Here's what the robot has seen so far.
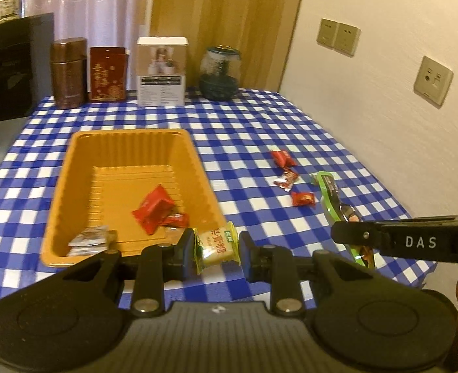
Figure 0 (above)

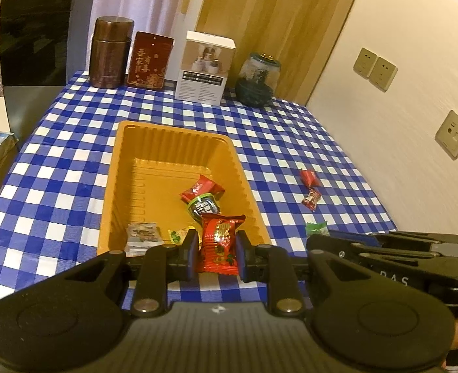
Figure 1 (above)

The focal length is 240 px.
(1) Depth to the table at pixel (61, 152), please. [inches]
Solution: Approximately 14 inches
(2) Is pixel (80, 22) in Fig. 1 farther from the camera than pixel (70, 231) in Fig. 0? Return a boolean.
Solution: True
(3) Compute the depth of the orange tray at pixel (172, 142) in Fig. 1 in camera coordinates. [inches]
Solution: Approximately 17 inches
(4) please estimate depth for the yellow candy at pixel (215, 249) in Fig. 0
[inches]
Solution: Approximately 6 inches
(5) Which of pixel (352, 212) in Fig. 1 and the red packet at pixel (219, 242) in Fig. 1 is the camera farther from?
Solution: Pixel (352, 212) in Fig. 1
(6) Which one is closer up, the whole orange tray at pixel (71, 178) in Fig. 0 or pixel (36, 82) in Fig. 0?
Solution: The whole orange tray at pixel (71, 178) in Fig. 0
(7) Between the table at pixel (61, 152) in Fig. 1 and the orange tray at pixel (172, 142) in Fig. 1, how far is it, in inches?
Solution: Approximately 8 inches
